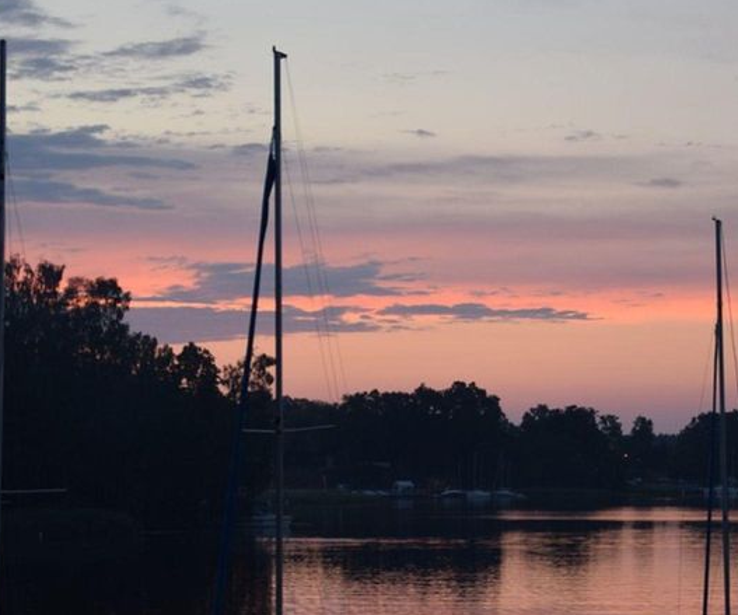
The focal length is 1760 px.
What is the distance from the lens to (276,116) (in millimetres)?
33708

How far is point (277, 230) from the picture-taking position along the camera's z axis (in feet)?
110

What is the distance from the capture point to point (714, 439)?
39071 mm

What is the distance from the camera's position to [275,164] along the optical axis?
33.2 meters

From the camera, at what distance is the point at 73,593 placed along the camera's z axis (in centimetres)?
7806

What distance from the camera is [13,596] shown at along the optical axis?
76.2 metres

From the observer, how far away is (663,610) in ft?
249

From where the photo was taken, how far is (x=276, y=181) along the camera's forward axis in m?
33.1

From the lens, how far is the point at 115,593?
78.3 meters
